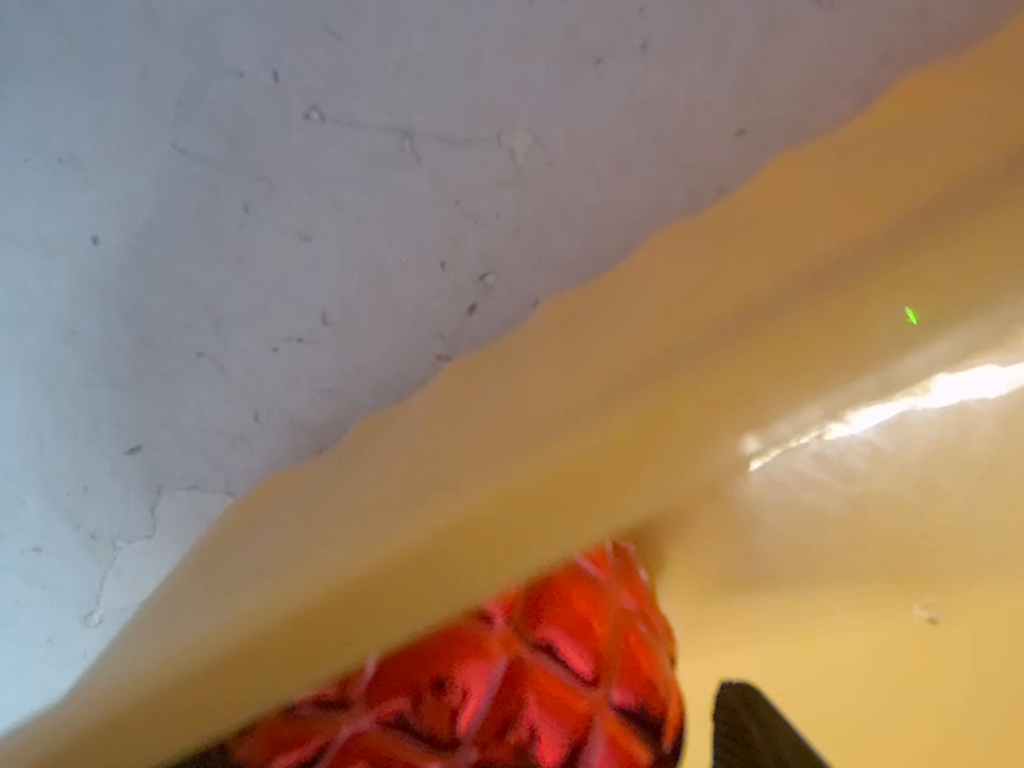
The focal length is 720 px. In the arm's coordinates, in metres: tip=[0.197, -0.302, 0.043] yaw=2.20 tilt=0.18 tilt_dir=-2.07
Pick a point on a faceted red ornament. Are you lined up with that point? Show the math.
Faceted red ornament: at (468, 749)
Where the gripper would land: (480, 723)
Gap right in the picture ≈ 0.000 m
Gap up in the picture ≈ 0.014 m, ignoring height (the point only appears below the landing spot because of the viewpoint)
Picture right, in the arm's axes = (cos(yaw), sin(yaw)) = (cos(2.20), sin(2.20)) = (-0.589, 0.808)
Picture up, in the arm's axes = (-sin(yaw), cos(yaw)) = (-0.808, -0.589)
Move = gap right × picture right + gap up × picture up = 0.000 × (-0.589, 0.808) + 0.014 × (-0.808, -0.589) = (-0.011, -0.008) m
Goal = tip + move = (0.197, -0.302) + (-0.011, -0.008) = (0.186, -0.310) m
Length of the move = √((-0.011)² + (-0.008)²) = 0.014 m
Lined up (within 0.02 m)? 0.014 < 0.02, so yes
